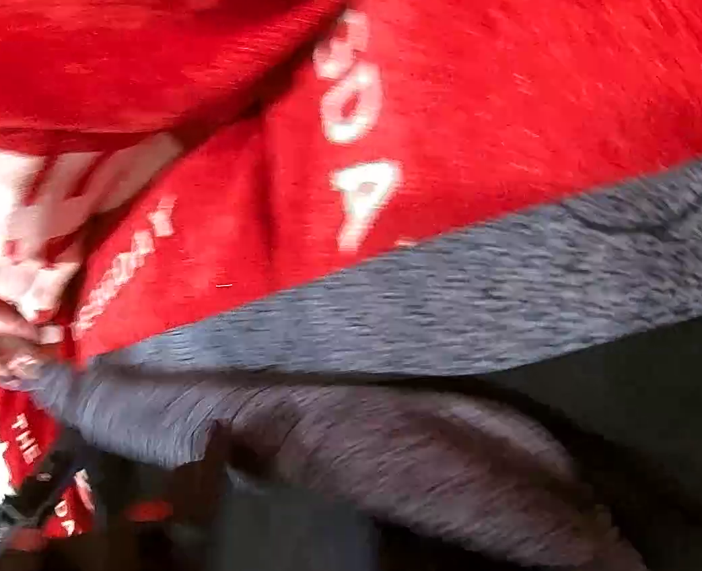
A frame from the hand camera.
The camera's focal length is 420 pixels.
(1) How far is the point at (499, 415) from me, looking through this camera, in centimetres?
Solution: 9.6
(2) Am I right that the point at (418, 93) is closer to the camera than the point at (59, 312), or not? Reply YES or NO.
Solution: YES.
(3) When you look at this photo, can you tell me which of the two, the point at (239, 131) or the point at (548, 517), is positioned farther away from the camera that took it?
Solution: point at (239, 131)
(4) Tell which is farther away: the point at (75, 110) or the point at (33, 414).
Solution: point at (33, 414)
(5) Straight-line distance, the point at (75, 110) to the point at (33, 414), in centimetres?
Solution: 78.5
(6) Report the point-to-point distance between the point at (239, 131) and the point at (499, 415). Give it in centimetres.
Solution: 21.1
